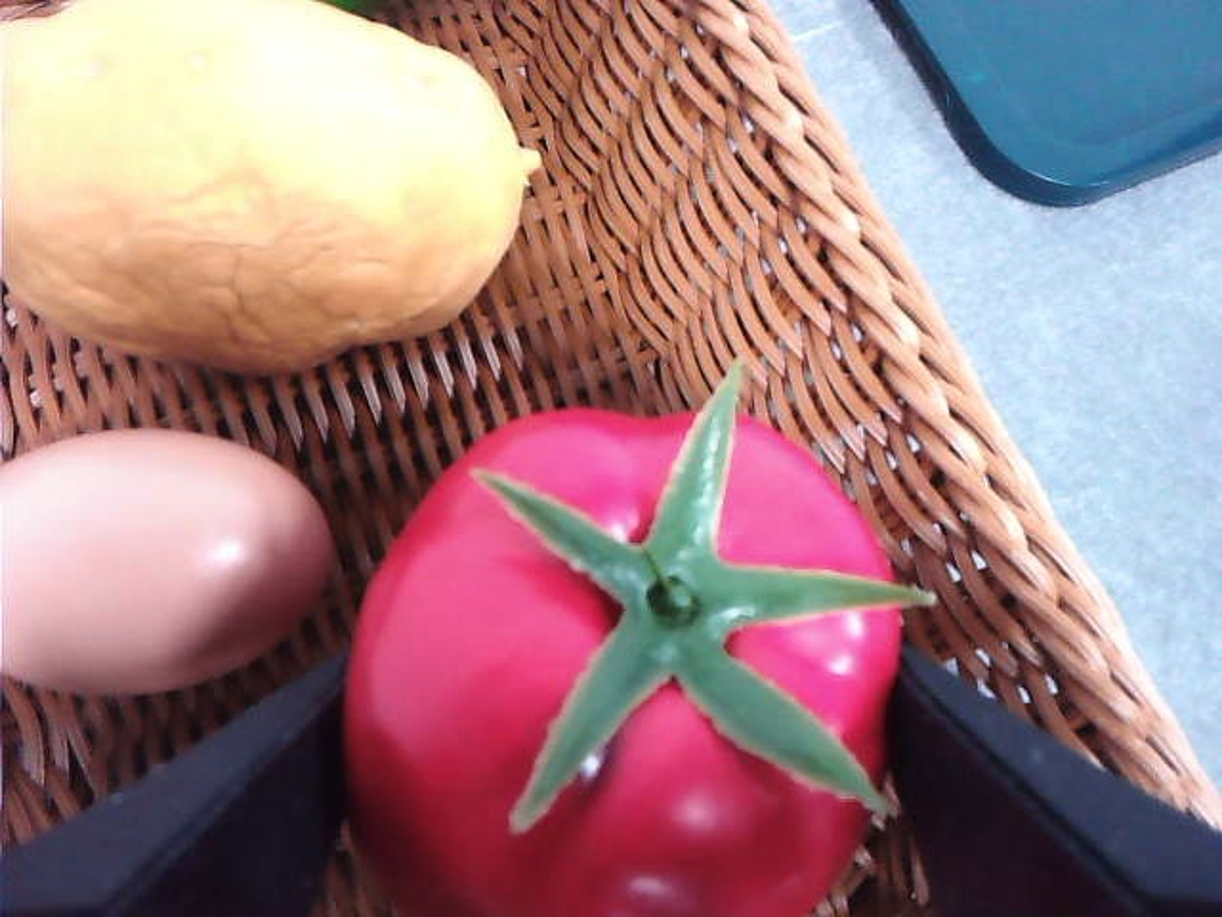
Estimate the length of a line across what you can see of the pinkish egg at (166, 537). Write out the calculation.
Actual span ≈ 4.3 cm
Endpoints: (166, 430), (166, 690)
Apparent span = 690 - 430 = 260 px
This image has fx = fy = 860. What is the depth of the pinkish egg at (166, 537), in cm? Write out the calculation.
Depth = focal length * actual span / apparent span = 860 * 4.3 / 260 = 14.2 cm
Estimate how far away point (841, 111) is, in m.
0.225
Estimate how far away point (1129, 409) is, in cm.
20.4
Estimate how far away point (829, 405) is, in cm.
14.8
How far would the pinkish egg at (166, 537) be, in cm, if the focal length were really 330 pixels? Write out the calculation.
Depth = focal length * actual span / apparent span = 330 * 4.3 / 260 = 5.5 cm
